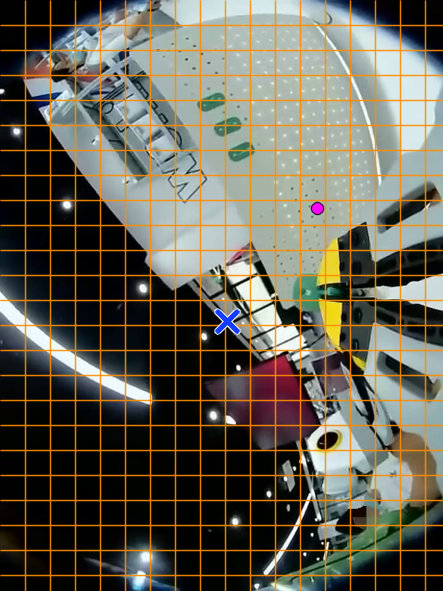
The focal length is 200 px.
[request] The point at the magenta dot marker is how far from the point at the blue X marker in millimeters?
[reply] 4809
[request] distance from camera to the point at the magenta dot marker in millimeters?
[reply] 348
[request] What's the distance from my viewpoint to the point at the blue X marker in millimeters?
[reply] 5059
